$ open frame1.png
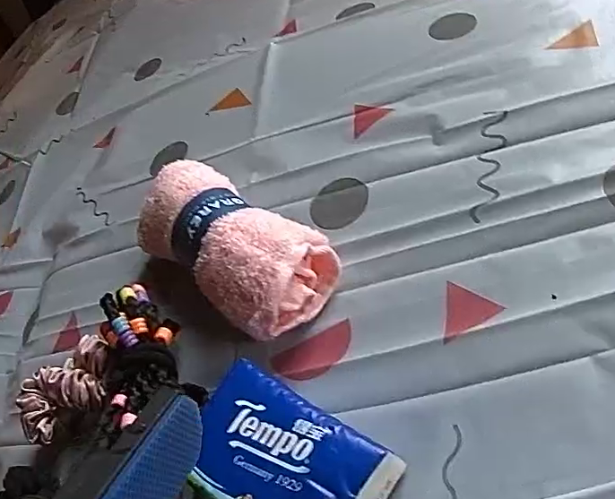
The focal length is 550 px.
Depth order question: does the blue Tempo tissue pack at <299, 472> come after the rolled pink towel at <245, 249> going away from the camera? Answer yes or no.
No
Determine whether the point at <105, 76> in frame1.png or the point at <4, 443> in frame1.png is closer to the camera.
point at <4, 443> in frame1.png
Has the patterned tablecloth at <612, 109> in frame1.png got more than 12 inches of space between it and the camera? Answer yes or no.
No
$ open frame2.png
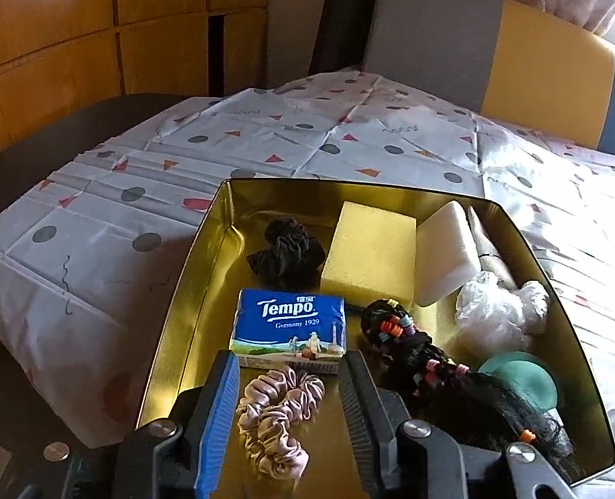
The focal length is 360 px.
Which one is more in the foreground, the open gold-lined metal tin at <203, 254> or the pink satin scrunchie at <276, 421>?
pink satin scrunchie
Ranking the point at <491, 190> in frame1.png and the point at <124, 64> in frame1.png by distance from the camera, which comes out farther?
point at <124, 64> in frame1.png
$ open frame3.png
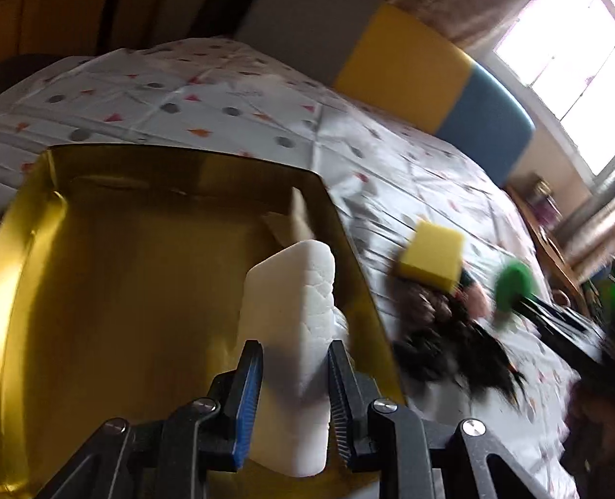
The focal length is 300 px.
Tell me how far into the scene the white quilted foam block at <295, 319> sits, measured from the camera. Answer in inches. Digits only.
4.9
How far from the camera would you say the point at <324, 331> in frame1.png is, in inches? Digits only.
9.0
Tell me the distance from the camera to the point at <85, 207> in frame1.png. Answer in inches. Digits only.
14.6
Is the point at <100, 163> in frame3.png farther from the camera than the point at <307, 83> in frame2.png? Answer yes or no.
No
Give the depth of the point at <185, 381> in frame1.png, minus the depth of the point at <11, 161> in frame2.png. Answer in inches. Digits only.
-8.7
